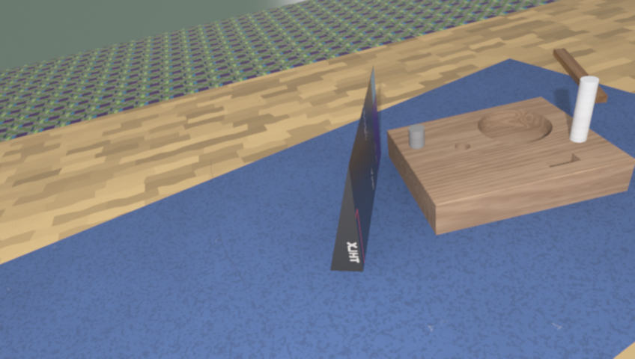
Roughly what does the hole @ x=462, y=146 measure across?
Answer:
roughly 0.01m
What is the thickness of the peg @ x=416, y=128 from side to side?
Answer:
roughly 0.01m
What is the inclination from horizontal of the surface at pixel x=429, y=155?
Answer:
roughly 0 deg
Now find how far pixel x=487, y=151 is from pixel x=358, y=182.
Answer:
roughly 0.11m
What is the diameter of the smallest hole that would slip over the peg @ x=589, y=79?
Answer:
roughly 0.01m
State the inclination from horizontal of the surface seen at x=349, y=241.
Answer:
roughly 90 deg
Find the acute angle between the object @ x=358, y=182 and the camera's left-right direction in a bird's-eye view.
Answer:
roughly 79 deg
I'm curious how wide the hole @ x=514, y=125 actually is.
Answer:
roughly 0.05m
